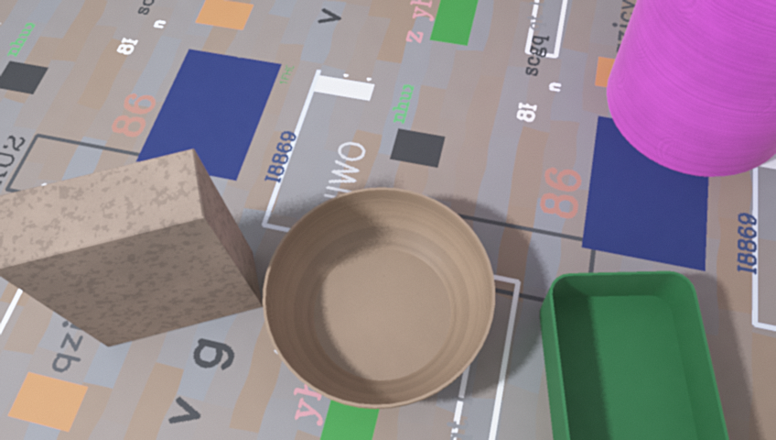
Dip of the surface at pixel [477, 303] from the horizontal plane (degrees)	58
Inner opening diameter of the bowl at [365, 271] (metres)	0.124
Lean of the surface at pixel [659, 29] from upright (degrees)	0
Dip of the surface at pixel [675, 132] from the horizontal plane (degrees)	89
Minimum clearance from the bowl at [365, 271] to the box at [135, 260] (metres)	0.011
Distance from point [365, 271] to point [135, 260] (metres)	0.140
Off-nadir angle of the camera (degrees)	27
